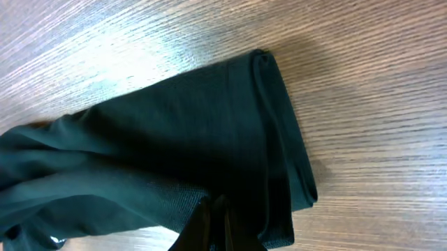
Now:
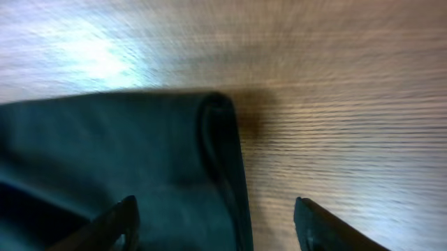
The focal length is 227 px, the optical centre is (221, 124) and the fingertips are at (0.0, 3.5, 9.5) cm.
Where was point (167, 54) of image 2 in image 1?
[211, 28]
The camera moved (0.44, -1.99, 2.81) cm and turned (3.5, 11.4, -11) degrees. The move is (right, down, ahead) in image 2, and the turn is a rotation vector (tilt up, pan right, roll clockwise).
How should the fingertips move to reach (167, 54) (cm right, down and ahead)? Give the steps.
Match in image 1: (211, 28)
Lens distortion: small
Without the rotation = (211, 28) rotated by (-3.5, -11.4, 11) degrees = (183, 38)
Parallax in x = 183 − 167 = 16 px
Pixels from centre = 183 − 221 = -38 px
Depth = (focal length × move right − pixels from centre × move ahead) ÷ parallax = (227 × 0.44 − (-38) × 2.81) ÷ 16 = (99.88 − (-106.78)) ÷ 16 = 206.66 ÷ 16 = 12.9 cm
Right of the camera = (x − centre x) × depth ÷ focal length = (167 − 221) × 12.9 ÷ 227 = -3.1 cm
Down from the camera = (y − centre y) × depth ÷ focal length = (54 − 124) × 12.9 ÷ 227 = -4.0 cm
Offset = (right, down, depth) − fingertips = (-3.1, -4.0, 12.9) − (0.0, 3.5, 9.5) = (-3.1, -7.5, 3.4) cm
Between the fingers? no
